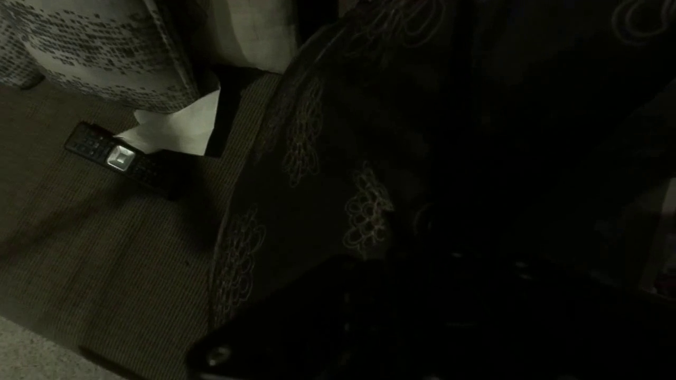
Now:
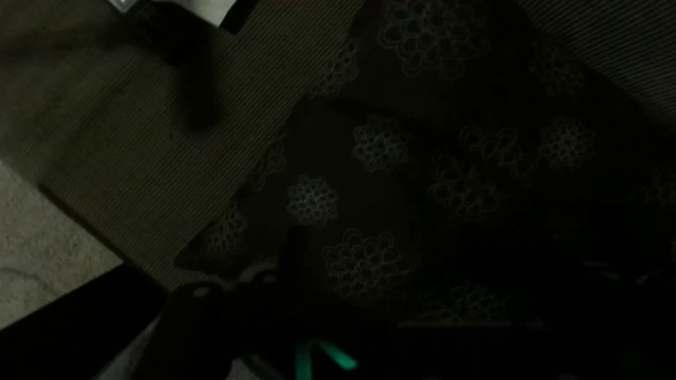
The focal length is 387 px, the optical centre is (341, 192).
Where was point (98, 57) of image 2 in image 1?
[111, 216]
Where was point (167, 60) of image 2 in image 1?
[168, 198]
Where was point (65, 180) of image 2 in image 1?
[102, 335]
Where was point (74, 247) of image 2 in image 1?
out of view
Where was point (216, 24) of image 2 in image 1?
[201, 154]
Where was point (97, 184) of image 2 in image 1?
[131, 329]
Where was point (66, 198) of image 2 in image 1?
[105, 352]
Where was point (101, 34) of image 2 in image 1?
[109, 195]
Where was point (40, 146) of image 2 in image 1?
[75, 311]
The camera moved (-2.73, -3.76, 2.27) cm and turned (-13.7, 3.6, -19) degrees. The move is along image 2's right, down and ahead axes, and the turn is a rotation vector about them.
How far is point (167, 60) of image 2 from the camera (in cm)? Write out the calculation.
Same point in image 1: (168, 198)
Lens distortion: small
Corrected for the turn = (168, 198) rotated by (13.7, -3.6, 19) degrees = (154, 38)
Disparity in y = 38 - 60 = -22 px
Pixels from centre = 38 - 192 = -154 px
Depth = (focal length × move down - pixels from centre × move ahead) / disparity = (387 × (-3.76) - (-154) × 2.27) / (-22) = (-1455.12 - (-349.58)) / (-22) = -1105.54 / (-22) = 50.3 cm
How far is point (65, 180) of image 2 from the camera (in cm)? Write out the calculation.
Same point in image 1: (102, 335)
Lens distortion: small
Corrected for the turn = (102, 335) rotated by (13.7, -3.6, 19) degrees = (57, 154)
Disparity in y = 154 - 180 = -26 px
Pixels from centre = 154 - 192 = -38 px
Depth = (focal length × move down - pixels from centre × move ahead) / disparity = (387 × (-3.76) - (-38) × 2.27) / (-26) = (-1455.12 - (-86.26)) / (-26) = -1368.86 / (-26) = 52.6 cm
